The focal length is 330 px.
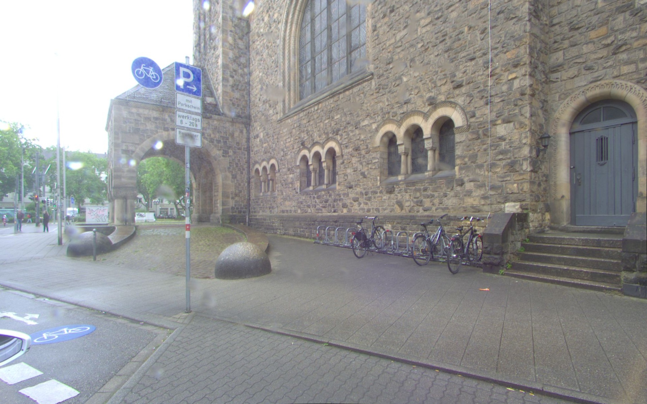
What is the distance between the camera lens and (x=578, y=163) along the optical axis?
773cm

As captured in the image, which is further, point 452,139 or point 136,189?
point 136,189

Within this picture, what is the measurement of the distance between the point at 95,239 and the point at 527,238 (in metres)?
11.8

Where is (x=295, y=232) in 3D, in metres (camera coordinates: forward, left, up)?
(15.67, 1.35, -1.10)

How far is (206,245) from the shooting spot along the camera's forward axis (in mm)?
12286

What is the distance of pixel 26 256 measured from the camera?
10716 mm

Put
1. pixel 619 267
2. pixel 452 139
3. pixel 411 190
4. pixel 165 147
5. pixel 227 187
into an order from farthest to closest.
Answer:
pixel 165 147, pixel 227 187, pixel 411 190, pixel 452 139, pixel 619 267

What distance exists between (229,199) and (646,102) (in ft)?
58.9

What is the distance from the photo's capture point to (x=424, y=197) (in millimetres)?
9681

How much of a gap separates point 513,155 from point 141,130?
1703cm

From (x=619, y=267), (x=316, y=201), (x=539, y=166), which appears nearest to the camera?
(x=619, y=267)

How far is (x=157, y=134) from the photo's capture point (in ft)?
57.7

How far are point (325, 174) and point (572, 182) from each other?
8.77 metres

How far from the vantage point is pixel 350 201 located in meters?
12.5

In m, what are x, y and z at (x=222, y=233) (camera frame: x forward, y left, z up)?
(16.17, 4.98, -1.20)

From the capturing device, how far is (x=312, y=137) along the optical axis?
14720mm

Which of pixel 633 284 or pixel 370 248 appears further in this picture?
pixel 370 248

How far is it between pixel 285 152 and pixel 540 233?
39.2 feet

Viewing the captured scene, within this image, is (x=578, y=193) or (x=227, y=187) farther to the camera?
(x=227, y=187)

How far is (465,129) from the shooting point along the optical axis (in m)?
8.59

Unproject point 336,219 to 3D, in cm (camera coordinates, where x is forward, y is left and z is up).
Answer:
(1298, -49, -43)

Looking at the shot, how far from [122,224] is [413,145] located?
14708 mm

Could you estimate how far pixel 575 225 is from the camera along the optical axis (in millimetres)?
7782
